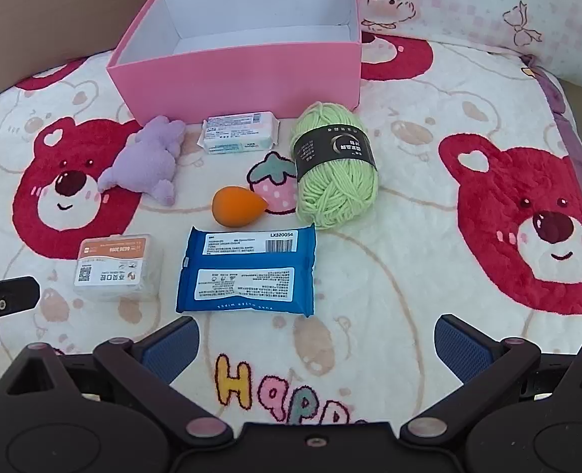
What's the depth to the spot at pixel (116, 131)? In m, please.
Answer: Close to 0.456 metres.
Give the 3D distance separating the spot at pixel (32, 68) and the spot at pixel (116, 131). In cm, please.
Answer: Close to 32.9 centimetres.
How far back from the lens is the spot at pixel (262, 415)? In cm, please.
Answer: Approximately 27.8 centimetres.
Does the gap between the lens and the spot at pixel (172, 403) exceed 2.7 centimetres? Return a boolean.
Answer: true
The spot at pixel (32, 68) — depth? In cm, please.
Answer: Its depth is about 53.9 centimetres.
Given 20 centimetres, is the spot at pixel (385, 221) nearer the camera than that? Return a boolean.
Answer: false
